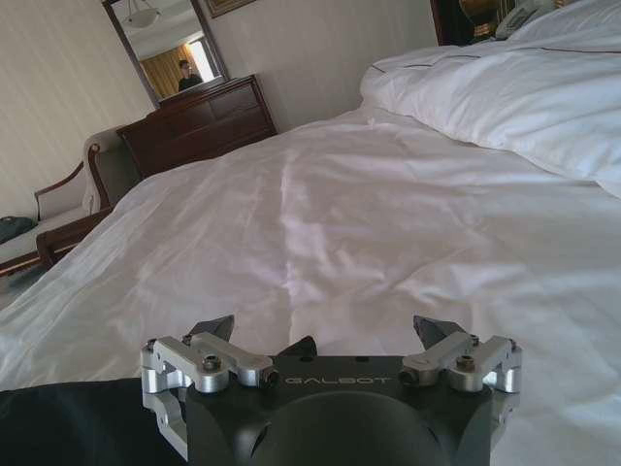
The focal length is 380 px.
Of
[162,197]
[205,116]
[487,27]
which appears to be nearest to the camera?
[162,197]

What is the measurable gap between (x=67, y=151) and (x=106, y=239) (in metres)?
2.999

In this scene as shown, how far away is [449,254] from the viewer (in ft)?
1.378

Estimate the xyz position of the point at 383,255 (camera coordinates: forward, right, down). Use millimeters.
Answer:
(468, 95, 24)

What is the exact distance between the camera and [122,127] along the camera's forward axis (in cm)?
294.0

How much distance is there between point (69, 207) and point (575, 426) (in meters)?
4.009

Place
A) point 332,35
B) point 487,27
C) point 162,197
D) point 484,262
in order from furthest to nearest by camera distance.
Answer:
1. point 332,35
2. point 487,27
3. point 162,197
4. point 484,262

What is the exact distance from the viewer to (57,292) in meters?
0.773

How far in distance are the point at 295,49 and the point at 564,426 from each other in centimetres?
343.3

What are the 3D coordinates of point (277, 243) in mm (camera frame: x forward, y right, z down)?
(617, -48, 11)

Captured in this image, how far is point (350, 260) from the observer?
1.594 feet

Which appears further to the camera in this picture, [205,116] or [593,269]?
[205,116]

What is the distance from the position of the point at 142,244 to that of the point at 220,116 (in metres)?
2.315

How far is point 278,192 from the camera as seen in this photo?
828mm

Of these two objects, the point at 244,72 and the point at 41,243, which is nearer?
the point at 41,243

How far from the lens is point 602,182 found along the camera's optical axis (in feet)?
1.313

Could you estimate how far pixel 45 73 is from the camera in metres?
3.138

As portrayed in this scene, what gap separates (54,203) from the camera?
344.7 centimetres

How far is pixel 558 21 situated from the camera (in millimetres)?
1282

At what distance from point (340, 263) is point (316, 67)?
3156 millimetres

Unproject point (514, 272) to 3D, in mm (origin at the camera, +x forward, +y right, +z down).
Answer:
(344, 189, 33)

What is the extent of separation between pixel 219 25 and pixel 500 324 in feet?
11.250
